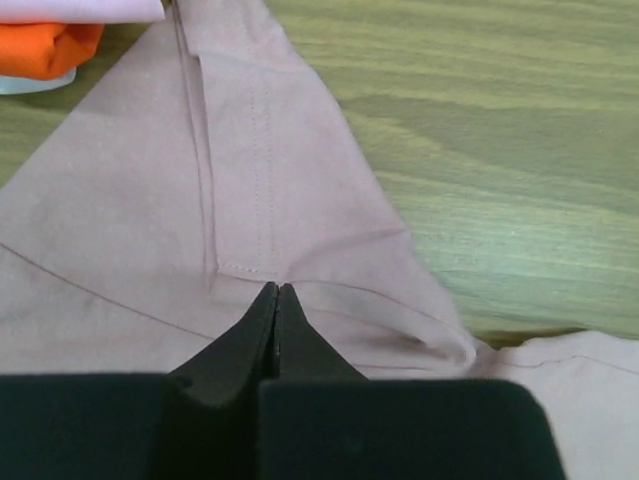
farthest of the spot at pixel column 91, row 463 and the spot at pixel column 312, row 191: The spot at pixel column 312, row 191
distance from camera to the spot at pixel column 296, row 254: 8.2 in
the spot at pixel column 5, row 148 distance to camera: 7.9 in
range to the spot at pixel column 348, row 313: 8.2 in
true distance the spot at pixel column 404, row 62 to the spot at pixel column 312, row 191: 2.8 in
